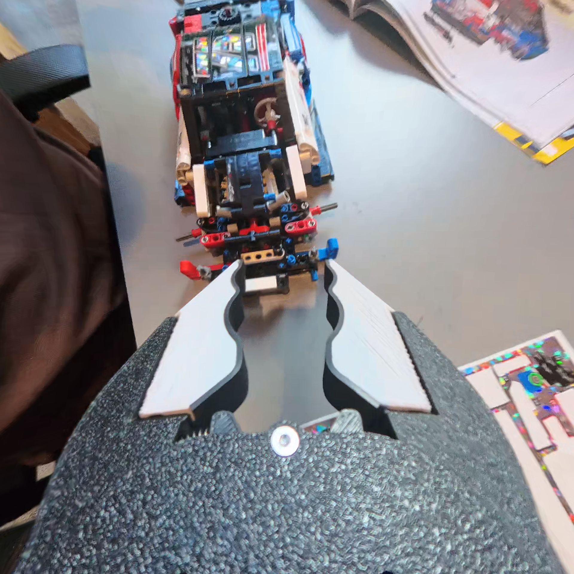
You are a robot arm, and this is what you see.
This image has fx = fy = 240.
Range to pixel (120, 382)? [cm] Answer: 6.8 centimetres
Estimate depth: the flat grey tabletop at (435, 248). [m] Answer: 0.191 metres
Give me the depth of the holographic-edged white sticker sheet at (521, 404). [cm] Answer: 15.4 centimetres
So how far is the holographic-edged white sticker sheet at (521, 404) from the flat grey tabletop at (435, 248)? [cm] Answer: 11.6 centimetres
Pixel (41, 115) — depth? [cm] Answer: 77.1 centimetres
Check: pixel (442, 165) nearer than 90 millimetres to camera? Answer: No
